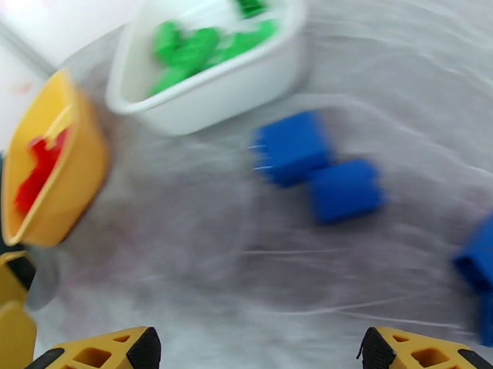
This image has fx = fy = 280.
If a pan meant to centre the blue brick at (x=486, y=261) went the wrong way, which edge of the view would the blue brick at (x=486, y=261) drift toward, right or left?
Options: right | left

right

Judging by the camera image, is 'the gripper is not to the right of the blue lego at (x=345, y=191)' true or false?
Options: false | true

true

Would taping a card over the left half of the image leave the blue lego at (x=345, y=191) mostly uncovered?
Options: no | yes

yes

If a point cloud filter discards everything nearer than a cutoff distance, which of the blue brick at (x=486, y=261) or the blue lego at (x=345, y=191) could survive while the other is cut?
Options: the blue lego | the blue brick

the blue lego

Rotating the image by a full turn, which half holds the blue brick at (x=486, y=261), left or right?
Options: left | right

right

